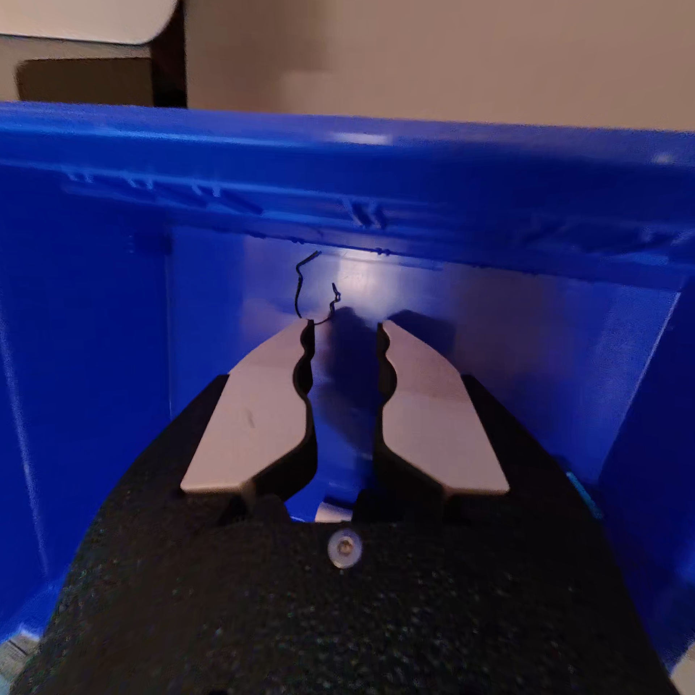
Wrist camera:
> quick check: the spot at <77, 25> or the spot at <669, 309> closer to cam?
The spot at <669, 309>
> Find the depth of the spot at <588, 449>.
149 mm
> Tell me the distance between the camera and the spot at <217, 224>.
155 mm
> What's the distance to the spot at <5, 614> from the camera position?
136 mm
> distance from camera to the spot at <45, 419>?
136 mm
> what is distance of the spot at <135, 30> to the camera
149 mm
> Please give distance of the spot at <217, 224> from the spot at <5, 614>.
210 mm
